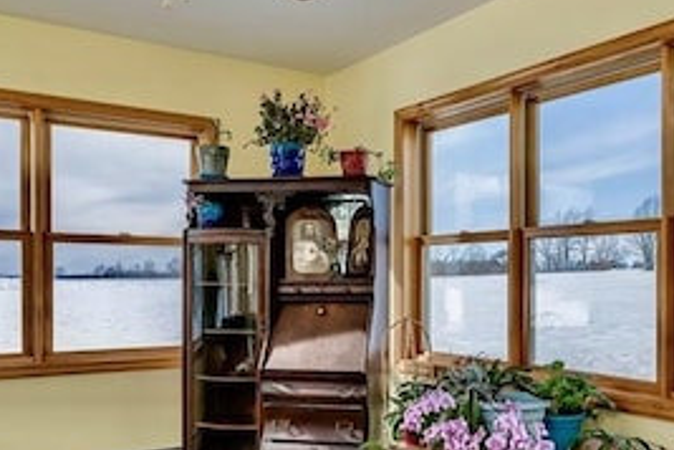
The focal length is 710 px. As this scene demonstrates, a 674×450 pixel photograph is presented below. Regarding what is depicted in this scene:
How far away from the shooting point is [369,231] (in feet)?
13.7

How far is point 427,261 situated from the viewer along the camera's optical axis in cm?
425

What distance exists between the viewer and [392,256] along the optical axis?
169 inches

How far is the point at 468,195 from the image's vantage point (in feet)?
12.9

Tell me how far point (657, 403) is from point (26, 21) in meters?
3.84

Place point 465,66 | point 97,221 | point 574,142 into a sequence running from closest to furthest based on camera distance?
point 574,142, point 465,66, point 97,221

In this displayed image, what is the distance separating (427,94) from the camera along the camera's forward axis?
408cm

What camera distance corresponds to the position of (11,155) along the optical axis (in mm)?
4426

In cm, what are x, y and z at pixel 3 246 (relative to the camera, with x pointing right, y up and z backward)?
(-178, -14, -437)

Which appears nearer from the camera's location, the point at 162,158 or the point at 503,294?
the point at 503,294

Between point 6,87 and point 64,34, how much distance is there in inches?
17.3

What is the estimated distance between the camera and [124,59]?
461 cm

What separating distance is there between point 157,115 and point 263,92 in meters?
0.70

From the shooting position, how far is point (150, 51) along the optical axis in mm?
4674

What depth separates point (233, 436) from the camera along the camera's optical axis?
4384mm

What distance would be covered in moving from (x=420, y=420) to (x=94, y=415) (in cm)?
224

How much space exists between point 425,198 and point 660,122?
1.73m

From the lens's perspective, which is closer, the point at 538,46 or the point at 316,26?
the point at 538,46

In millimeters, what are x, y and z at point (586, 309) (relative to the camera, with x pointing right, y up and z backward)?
(1146, -384, -3058)

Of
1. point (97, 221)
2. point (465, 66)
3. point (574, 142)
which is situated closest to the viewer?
point (574, 142)

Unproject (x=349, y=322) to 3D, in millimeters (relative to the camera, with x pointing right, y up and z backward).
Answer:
(99, -558, -4044)

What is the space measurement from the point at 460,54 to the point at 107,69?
2.09m

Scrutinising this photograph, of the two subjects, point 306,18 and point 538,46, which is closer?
point 538,46
